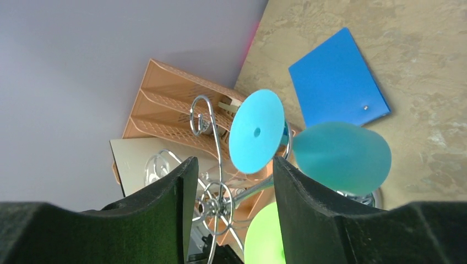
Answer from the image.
> How far does the arm still need to advance before the fingertips are even with the blue folder?
29.4 cm
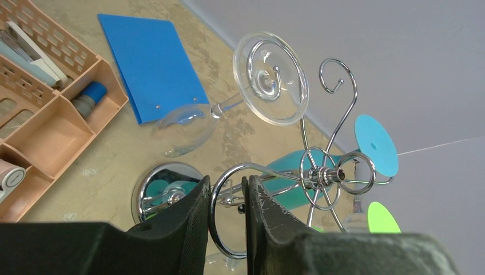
> How far does the arm still need to advance before the fingertips are even with the blue folder?
35.1 cm
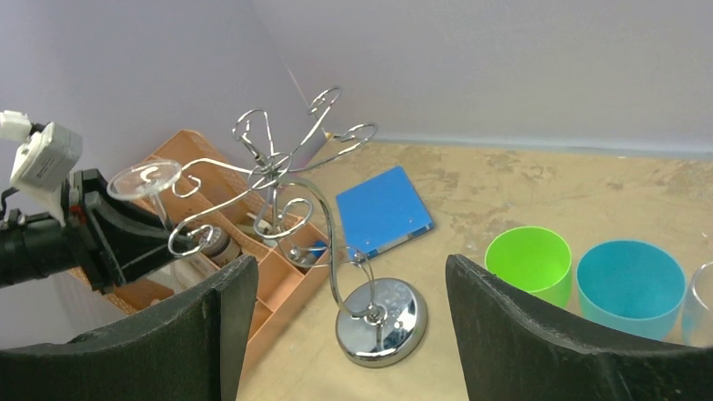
> How far does the arm still need to advance before the fingertips are even with the green cup at pixel x=528, y=260?
15.5 cm
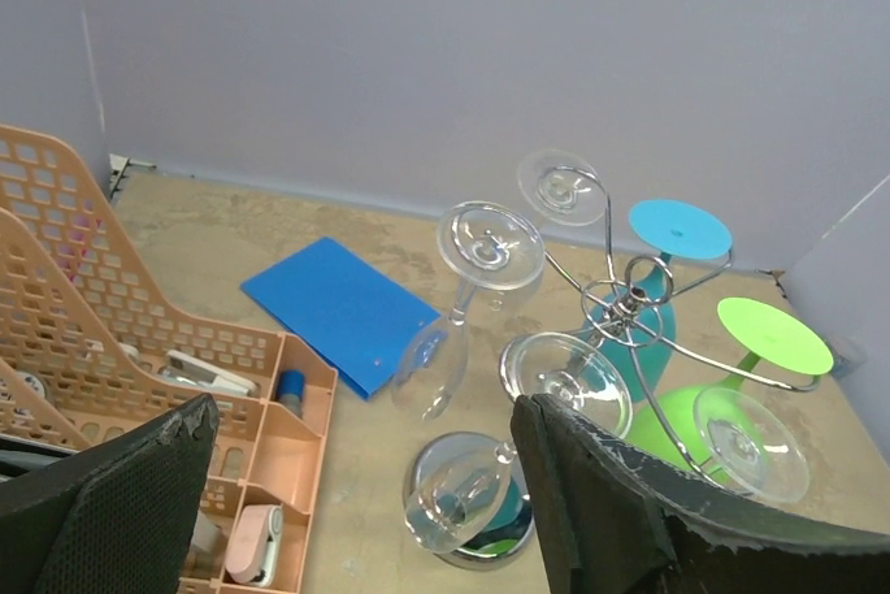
> How far does the arm still need to advance before the fingertips are even with the rack at pixel x=4, y=287?
21.2 cm
